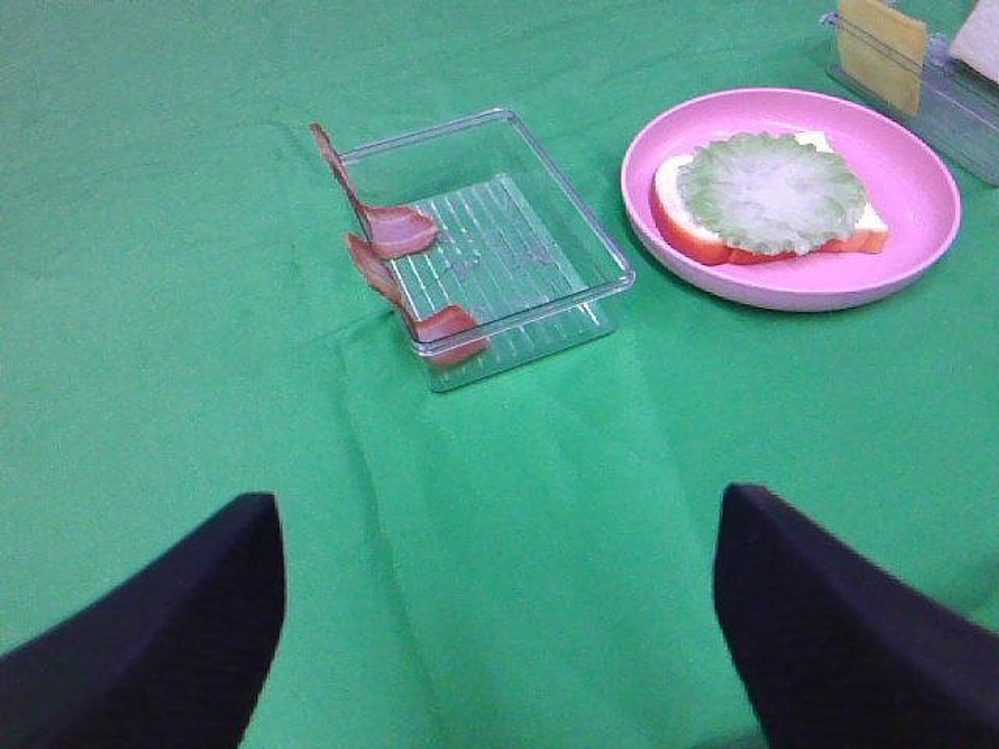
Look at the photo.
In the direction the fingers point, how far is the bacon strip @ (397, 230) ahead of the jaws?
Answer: 42.6cm.
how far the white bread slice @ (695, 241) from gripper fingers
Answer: 40.2cm.
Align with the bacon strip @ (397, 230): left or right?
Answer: Left.
